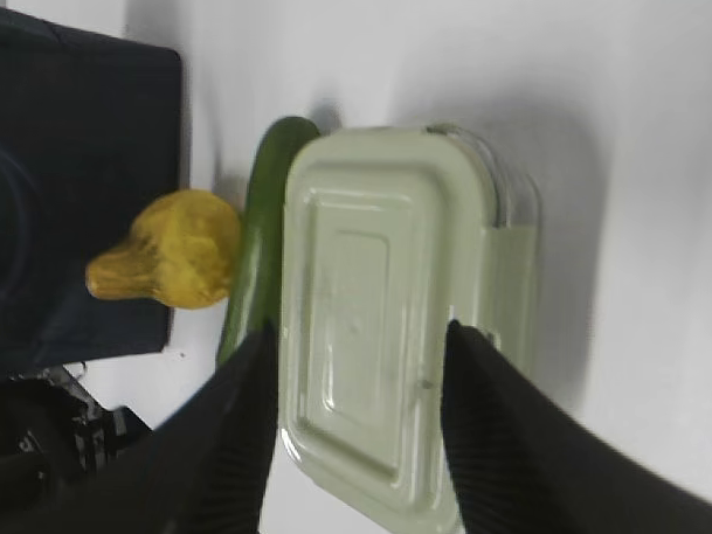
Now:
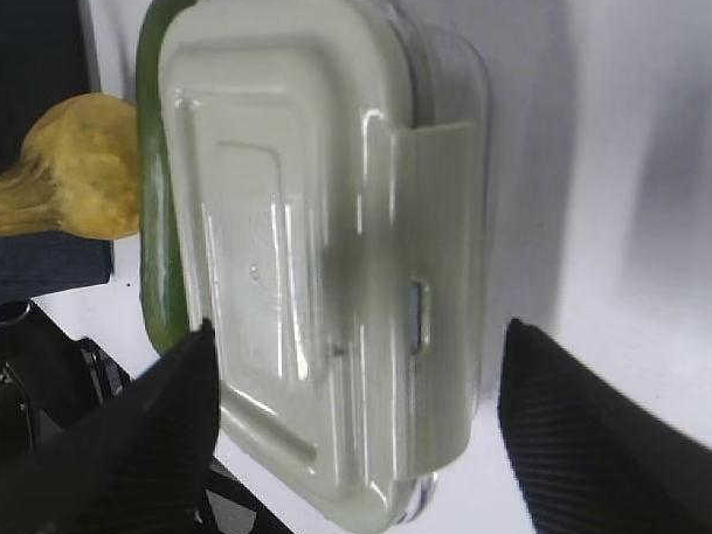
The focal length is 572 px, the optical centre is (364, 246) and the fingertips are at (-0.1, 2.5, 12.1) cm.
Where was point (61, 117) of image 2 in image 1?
[170, 206]
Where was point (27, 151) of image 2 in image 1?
[137, 231]
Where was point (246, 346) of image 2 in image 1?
[339, 388]
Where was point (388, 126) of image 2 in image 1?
[481, 225]
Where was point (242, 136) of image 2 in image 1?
[360, 226]
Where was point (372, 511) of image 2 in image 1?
[440, 520]
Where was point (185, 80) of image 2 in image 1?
[317, 185]
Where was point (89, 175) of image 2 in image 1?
[188, 253]
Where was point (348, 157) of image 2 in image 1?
[448, 244]
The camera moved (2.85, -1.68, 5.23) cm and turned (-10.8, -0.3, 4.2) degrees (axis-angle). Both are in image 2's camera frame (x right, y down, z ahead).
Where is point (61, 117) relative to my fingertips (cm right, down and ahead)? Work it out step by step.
In image 1: (170, 206)
Lens distortion: small
With the camera's turn undone = (170, 206) rotated by (10.8, 0.3, -4.2) degrees = (161, 110)
Shift in x = 161 - 61 = 100 px
Pixels from centre = 161 - 364 = -203 px
Depth = (focal length * move right - pixels from centre * move ahead) / shift = (572 * 2.85 - (-203) * 5.23) / 100 = (1630.2 - (-1061.69)) / 100 = 2691.89 / 100 = 26.9 cm
Right of the camera ~ -14.1 cm
Down from the camera ~ -6.0 cm
From the fingertips = (right, down, depth) - fingertips = (-14.1, -6.0, 26.9) - (-0.1, 2.5, 12.1) = (-14.0, -8.5, 14.8) cm
Between the fingers? no
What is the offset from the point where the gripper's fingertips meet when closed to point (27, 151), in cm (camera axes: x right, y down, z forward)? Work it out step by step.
In image 1: (137, 231)
Lens distortion: small
With the camera's turn undone = (137, 231) rotated by (10.8, 0.3, -4.2) degrees = (131, 139)
Shift in x = 131 - 27 = 104 px
Pixels from centre = 131 - 364 = -233 px
Depth = (focal length * move right - pixels from centre * move ahead) / shift = (572 * 2.85 - (-233) * 5.23) / 104 = (1630.2 - (-1218.59)) / 104 = 2848.79 / 104 = 27.4 cm
Right of the camera ~ -15.9 cm
Down from the camera ~ -4.5 cm
From the fingertips = (right, down, depth) - fingertips = (-15.9, -4.5, 27.4) - (-0.1, 2.5, 12.1) = (-15.8, -7.0, 15.3) cm
Between the fingers? no
